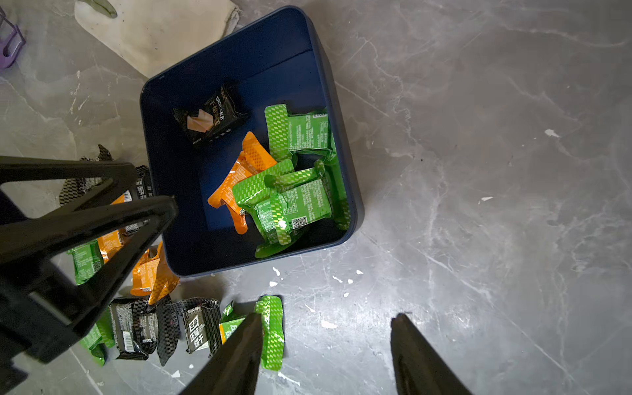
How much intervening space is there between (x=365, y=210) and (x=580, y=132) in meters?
0.181

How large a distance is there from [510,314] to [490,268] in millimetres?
38

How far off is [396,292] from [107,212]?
0.743ft

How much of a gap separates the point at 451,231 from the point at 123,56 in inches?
17.93

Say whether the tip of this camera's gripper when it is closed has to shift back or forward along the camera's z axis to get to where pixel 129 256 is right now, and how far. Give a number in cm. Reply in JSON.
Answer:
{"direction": "forward", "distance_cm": 4.6}

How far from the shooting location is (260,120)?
0.253 meters

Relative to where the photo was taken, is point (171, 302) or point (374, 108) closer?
point (374, 108)

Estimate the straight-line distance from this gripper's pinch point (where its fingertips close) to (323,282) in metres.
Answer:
0.141

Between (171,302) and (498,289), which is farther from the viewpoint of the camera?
(171,302)

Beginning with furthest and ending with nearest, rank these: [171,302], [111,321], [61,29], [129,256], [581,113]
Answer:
[61,29]
[111,321]
[171,302]
[581,113]
[129,256]

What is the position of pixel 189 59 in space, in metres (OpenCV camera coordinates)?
(-0.124, -0.122, 0.210)

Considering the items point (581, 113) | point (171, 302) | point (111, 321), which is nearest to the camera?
point (581, 113)

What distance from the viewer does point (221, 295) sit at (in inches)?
10.43

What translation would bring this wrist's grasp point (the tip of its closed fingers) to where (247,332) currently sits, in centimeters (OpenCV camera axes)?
(-2.7, -0.6, -1.6)

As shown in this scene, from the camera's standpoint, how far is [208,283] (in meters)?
0.270

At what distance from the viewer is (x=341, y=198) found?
0.725 feet

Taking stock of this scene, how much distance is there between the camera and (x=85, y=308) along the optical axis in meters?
0.124

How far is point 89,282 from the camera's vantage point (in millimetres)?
131

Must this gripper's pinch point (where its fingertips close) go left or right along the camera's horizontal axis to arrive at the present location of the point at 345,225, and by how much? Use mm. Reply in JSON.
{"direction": "right", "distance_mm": 25}

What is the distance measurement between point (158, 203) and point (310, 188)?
0.115 metres

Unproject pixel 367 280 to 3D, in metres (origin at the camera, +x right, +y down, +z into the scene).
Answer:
(0.047, 0.076, 0.220)

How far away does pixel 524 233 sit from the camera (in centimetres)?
18.7

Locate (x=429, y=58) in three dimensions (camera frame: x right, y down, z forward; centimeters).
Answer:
(10.3, -12.3, 20.9)

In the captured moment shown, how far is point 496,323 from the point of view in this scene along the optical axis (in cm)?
19.2

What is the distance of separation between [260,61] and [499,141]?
0.787 feet

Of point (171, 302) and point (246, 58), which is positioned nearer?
point (246, 58)

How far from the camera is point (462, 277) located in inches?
7.82
